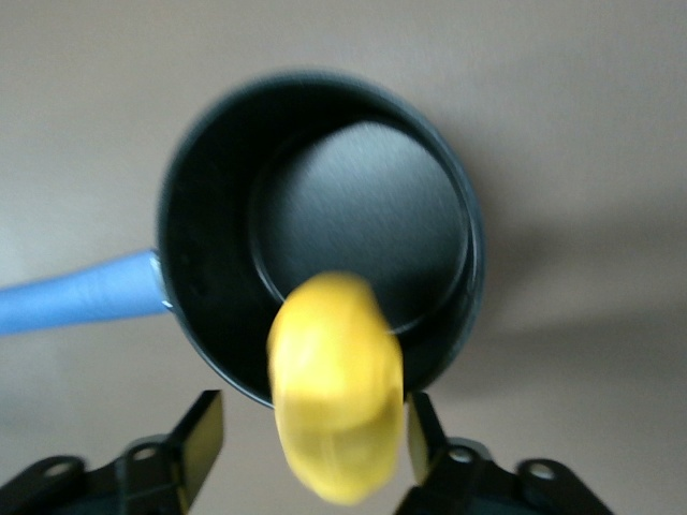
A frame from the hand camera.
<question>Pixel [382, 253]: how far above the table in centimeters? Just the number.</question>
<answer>1.9</answer>
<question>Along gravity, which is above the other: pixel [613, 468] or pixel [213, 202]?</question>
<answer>pixel [213, 202]</answer>
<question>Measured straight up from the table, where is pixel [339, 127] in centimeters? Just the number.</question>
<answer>1.9</answer>
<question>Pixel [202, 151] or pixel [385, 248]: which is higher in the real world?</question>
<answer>pixel [202, 151]</answer>
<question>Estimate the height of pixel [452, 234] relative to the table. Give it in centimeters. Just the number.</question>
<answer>1.9</answer>
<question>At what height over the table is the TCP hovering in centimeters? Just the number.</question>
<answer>12.7</answer>
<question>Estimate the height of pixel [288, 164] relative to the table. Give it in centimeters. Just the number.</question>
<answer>2.0</answer>
